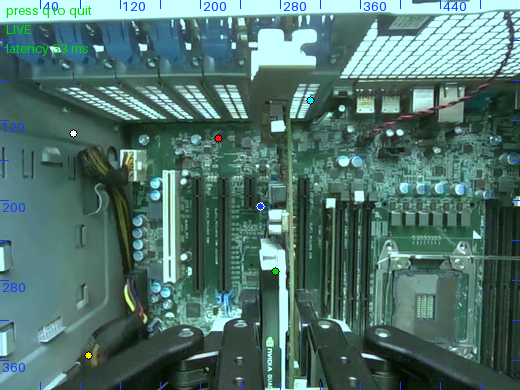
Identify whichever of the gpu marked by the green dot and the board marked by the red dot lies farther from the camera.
board

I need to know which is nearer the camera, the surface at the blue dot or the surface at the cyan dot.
surface at the cyan dot

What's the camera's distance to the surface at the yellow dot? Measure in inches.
8

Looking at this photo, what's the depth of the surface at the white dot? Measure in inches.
8

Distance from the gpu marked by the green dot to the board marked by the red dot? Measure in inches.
6

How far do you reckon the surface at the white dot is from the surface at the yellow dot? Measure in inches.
5

